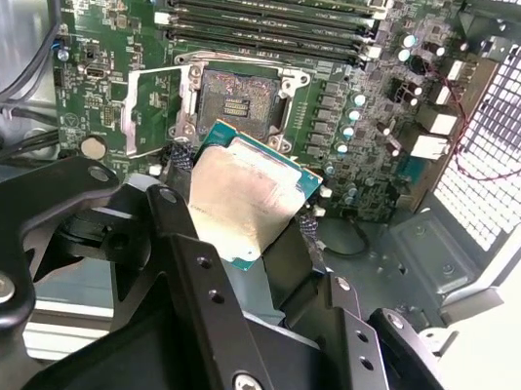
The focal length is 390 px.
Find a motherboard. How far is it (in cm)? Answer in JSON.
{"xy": [324, 79], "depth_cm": 29.2}
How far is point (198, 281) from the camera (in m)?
0.080
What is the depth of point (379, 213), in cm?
36.0
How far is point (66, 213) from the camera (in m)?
0.091
